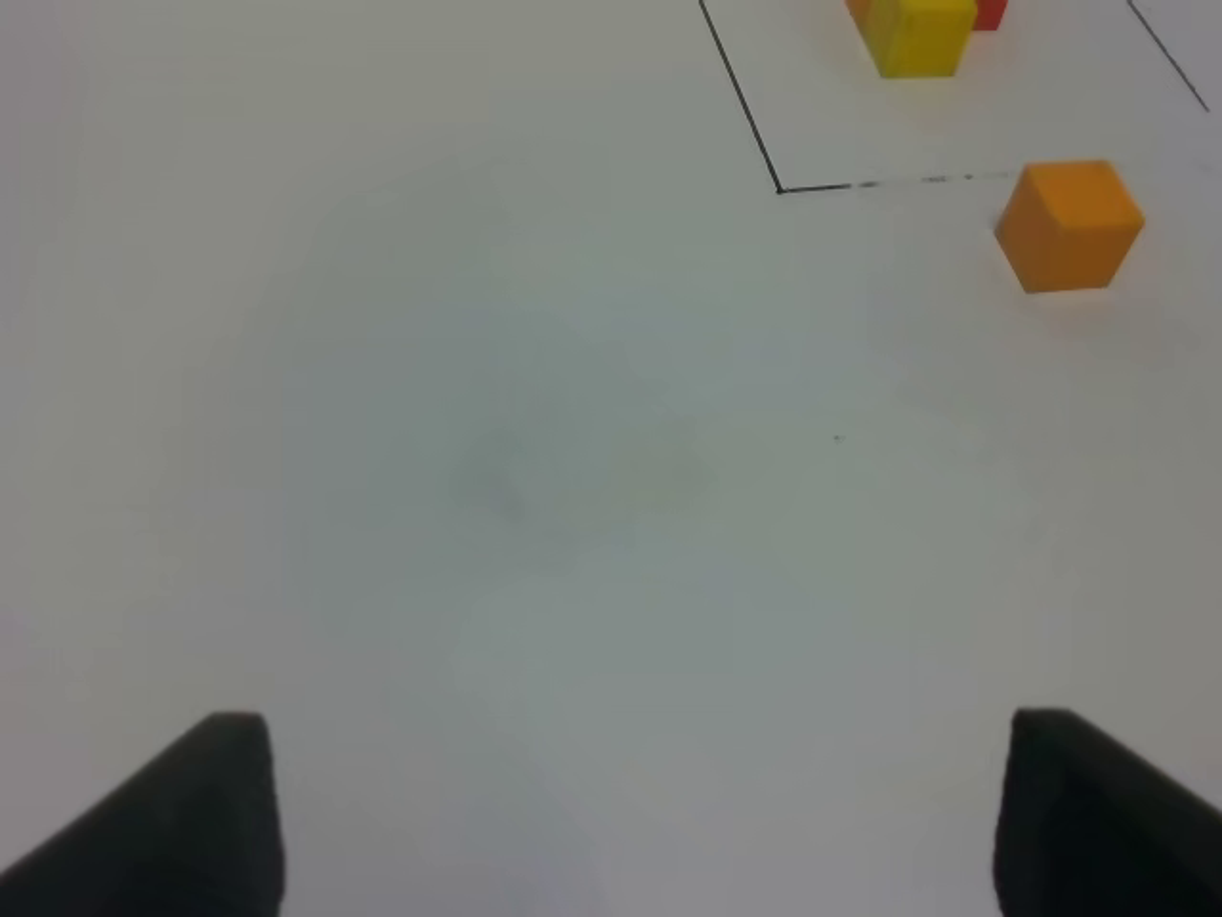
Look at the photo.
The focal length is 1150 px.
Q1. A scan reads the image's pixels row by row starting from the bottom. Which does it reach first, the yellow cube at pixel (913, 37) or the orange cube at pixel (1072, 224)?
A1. The orange cube

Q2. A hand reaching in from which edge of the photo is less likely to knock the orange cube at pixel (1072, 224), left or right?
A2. Left

